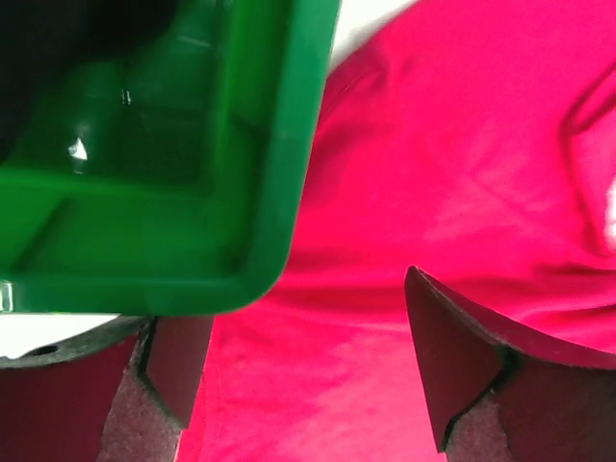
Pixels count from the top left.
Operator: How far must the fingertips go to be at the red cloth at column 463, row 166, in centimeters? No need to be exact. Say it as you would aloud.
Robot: Ten centimetres
